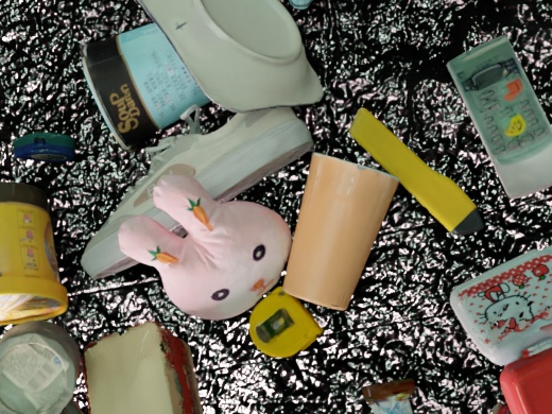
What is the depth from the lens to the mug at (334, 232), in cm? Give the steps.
Edges: (356, 164), (315, 304)
True size across the line of sight ≈ 12.6 cm
Size in the image = √((356 − 315)² + (304 − 164)²) = 146 px
Focal length ≈ 970 px
Depth = focal length × true size / size in the image = 970 × 12.6 / 146 = 83.7 cm
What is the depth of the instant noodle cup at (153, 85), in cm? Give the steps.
Edges: (86, 42), (152, 139)
True size across the line of sight ≈ 10.8 cm
Size in the image = √((152 − 86)² + (139 − 42)²) = 117 px
Depth = focal length × true size / size in the image = 970 × 10.8 / 117 = 89.5 cm
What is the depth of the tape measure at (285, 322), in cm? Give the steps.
Edges: (262, 298), (305, 349)
True size across the line of sight ≈ 5.9 cm
Size in the image = √((305 − 262)² + (349 − 298)²) = 67 px
Depth = focal length × true size / size in the image = 970 × 5.9 / 67 = 85.4 cm
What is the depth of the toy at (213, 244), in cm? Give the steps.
Edges: (153, 188), (271, 290)
True size across the line of sight ≈ 13.4 cm
Size in the image = √((271 − 153)² + (290 − 188)²) = 156 px
Depth = focal length × true size / size in the image = 970 × 13.4 / 156 = 83.3 cm
